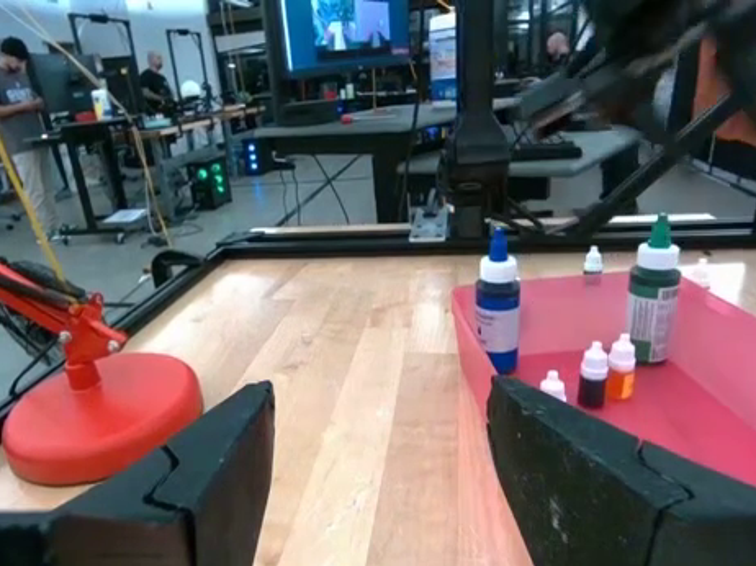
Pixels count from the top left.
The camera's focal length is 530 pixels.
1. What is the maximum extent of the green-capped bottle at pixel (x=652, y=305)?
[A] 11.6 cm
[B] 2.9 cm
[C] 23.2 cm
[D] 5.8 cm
[A] 11.6 cm
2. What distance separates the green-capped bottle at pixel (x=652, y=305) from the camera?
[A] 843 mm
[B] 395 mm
[B] 395 mm
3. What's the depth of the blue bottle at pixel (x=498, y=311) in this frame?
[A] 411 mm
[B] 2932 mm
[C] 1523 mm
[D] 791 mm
[A] 411 mm
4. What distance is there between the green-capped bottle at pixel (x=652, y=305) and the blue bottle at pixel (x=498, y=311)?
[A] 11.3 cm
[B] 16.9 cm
[A] 11.3 cm
